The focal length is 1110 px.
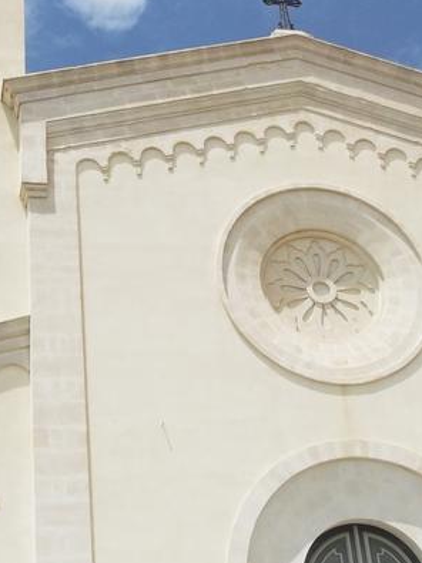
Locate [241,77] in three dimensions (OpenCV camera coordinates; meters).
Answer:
(0.39, -2.60, 14.16)

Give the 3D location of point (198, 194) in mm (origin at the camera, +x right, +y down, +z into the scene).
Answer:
(-145, -1041, 13330)

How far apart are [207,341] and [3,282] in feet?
8.32

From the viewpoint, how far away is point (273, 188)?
44.5 feet

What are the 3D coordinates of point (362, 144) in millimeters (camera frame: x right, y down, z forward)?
(1940, -1750, 14268)

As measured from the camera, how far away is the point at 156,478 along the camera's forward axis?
1155 cm

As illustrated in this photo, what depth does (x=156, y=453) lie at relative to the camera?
11.7 meters

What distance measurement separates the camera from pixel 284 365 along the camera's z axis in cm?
1249

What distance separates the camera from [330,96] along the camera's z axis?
14.3 m

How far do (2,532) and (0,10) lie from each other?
296 inches

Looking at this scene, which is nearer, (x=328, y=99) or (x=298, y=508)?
(x=298, y=508)

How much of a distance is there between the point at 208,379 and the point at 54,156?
3.31m

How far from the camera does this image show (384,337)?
13.2 metres

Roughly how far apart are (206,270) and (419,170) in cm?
337

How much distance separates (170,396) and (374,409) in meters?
2.34

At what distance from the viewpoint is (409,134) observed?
14.5 meters

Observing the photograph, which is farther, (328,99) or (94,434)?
(328,99)

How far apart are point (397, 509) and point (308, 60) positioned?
231 inches

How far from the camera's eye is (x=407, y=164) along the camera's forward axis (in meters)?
14.3

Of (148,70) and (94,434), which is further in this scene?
(148,70)

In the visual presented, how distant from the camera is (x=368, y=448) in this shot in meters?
12.3
